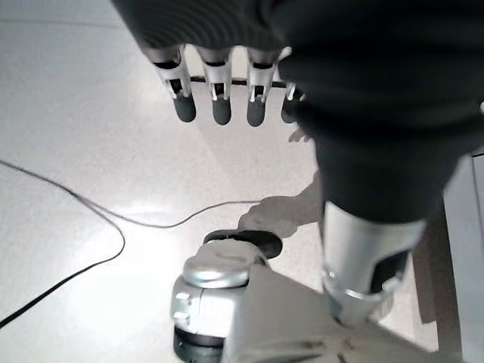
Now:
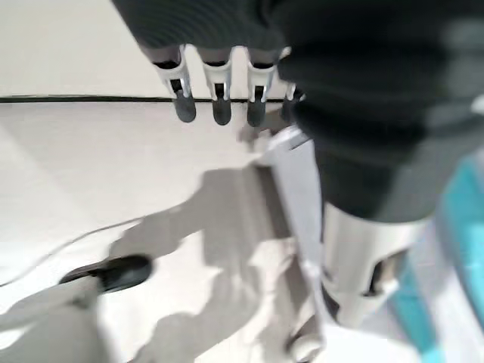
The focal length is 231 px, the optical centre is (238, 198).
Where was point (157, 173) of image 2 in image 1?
[290, 158]
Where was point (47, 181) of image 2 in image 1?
[203, 154]
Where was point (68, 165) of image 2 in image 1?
[219, 143]
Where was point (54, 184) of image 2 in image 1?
[208, 158]
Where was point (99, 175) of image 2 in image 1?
[242, 154]
